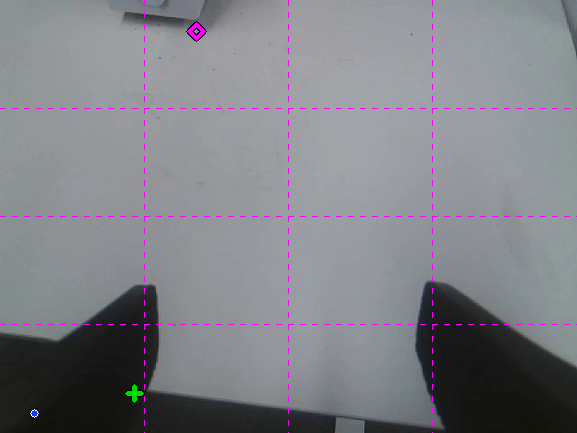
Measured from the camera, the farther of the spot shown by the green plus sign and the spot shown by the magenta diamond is the spot shown by the magenta diamond.
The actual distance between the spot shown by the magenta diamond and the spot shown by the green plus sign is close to 17 in.
